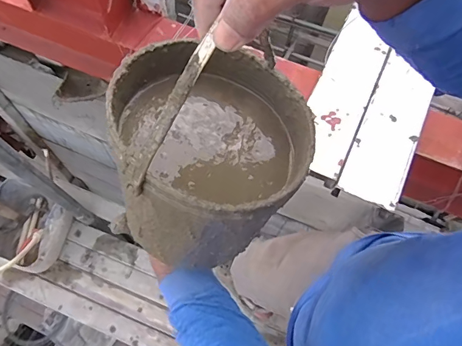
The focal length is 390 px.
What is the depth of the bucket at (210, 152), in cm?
31.1
